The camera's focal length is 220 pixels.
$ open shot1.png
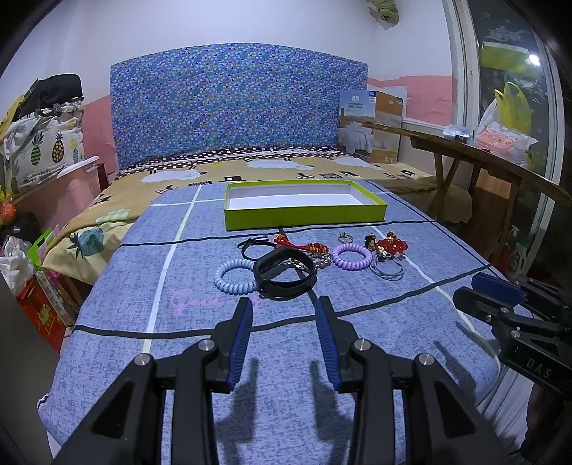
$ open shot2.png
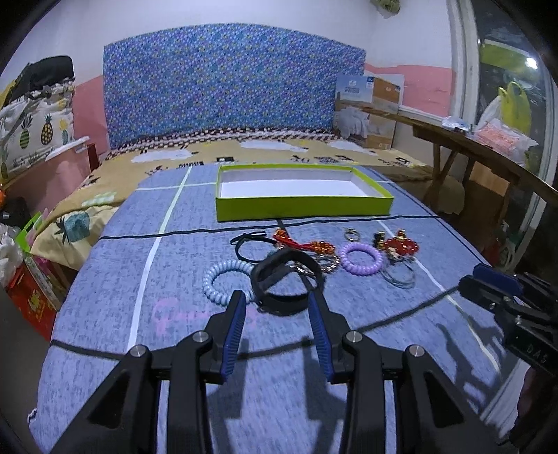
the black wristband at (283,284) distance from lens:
19.3 cm
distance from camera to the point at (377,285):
19.7 cm
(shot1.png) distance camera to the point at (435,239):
32.0 cm
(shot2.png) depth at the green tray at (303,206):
28.8 cm
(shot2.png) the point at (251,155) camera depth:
84.3 cm
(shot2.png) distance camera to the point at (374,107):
107.6 cm
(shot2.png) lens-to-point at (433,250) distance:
25.0 cm
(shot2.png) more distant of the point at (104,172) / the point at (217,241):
the point at (104,172)
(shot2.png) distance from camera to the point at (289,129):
142.3 cm
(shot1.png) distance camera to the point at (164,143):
122.0 cm
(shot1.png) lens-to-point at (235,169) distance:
99.1 cm
